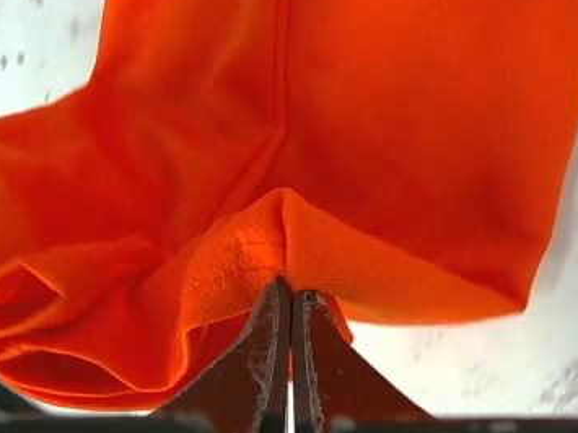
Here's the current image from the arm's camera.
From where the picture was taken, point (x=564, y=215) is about 218 millimeters away.
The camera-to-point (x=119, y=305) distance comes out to 195 millimeters.
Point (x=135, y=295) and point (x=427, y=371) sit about 119 millimeters from each other.
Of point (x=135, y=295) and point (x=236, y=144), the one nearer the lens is point (x=135, y=295).
